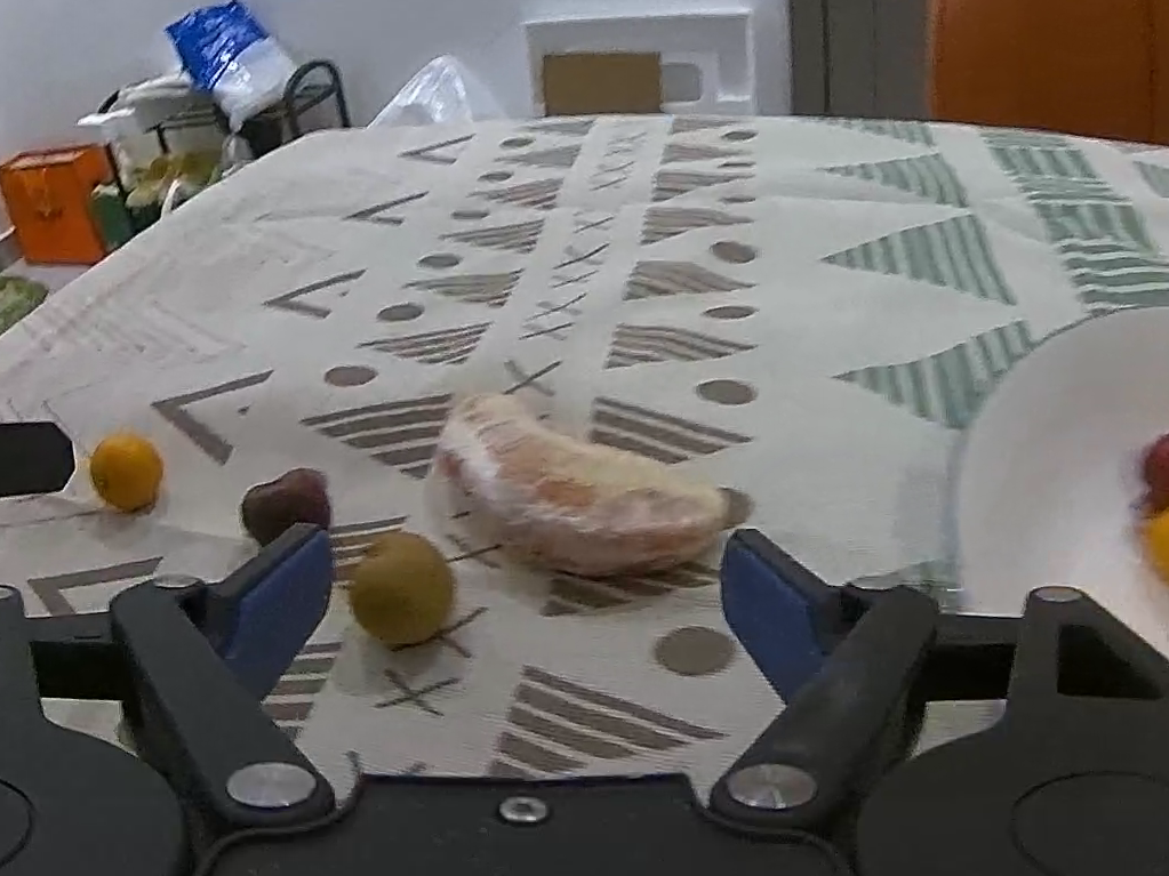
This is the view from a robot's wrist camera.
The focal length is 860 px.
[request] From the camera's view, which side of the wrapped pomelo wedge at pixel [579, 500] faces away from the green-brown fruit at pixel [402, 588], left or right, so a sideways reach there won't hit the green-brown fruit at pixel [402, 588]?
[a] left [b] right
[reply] b
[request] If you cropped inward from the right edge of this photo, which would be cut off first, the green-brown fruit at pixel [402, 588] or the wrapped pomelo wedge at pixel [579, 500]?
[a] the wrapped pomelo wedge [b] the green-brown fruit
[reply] a
